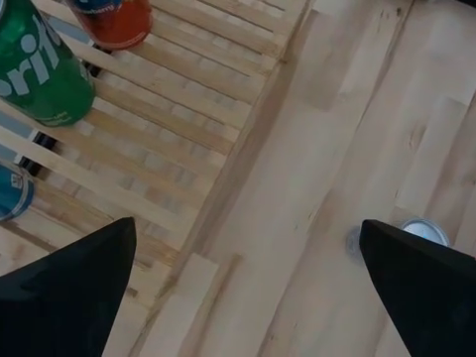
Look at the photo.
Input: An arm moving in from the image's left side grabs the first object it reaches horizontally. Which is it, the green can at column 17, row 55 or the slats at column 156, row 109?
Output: The green can
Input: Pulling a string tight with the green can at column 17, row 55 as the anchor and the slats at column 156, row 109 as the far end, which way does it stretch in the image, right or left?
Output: Right
